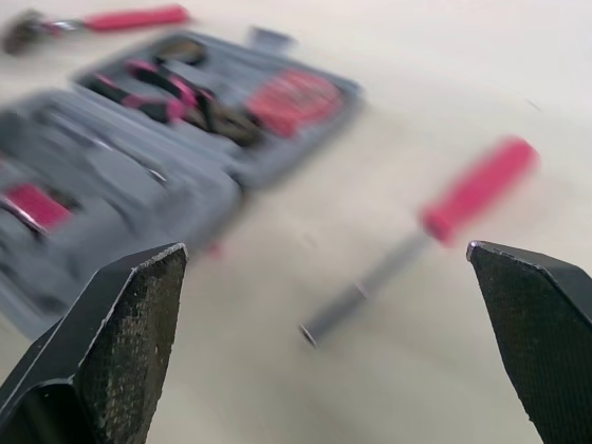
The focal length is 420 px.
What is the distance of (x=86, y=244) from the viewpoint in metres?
0.20

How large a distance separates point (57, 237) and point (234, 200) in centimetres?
9.0

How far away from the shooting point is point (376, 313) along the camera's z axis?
0.19 metres

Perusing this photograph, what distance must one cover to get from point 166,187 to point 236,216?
0.139 ft

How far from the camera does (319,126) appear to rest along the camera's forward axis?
264 millimetres

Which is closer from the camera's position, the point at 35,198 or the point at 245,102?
the point at 35,198

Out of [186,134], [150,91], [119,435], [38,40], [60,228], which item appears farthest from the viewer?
[38,40]

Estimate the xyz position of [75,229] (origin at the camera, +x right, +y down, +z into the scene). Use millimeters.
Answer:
(-112, 4, 205)

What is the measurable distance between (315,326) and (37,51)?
40.6 cm

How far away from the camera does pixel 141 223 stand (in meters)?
0.22

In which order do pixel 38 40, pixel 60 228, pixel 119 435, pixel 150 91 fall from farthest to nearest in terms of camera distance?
pixel 38 40 → pixel 150 91 → pixel 60 228 → pixel 119 435

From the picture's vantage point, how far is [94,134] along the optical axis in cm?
27.0

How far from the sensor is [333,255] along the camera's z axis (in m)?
0.22

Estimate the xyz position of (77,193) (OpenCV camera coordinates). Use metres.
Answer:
(-0.128, -0.016, 0.236)

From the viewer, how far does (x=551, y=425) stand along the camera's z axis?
7.1cm

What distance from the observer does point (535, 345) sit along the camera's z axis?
7.6 centimetres

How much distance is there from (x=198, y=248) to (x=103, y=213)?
0.05m

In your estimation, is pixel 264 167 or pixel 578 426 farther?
pixel 264 167

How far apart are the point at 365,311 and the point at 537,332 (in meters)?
0.12

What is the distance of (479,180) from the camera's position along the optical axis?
226 millimetres

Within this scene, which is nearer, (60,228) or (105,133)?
(60,228)

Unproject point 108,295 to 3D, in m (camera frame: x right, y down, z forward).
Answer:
(-0.030, 0.012, 0.064)
